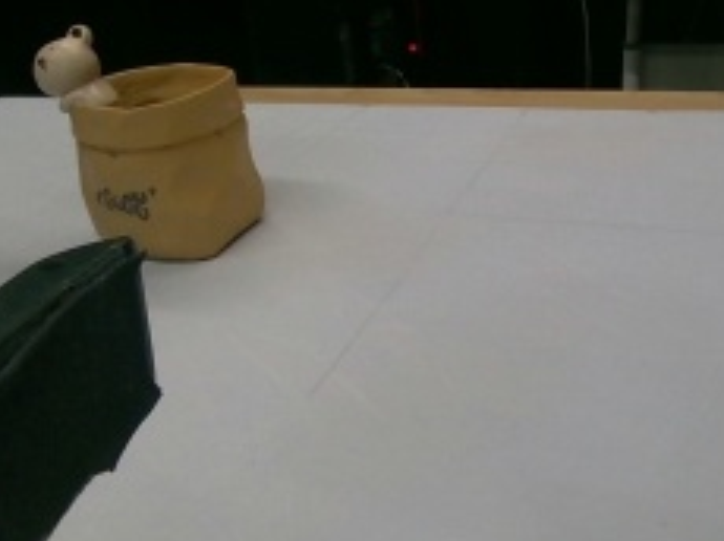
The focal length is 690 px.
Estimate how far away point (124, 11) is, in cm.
147.4
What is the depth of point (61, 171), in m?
0.451
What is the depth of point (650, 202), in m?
0.324
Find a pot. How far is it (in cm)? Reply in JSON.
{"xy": [168, 158], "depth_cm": 29.6}
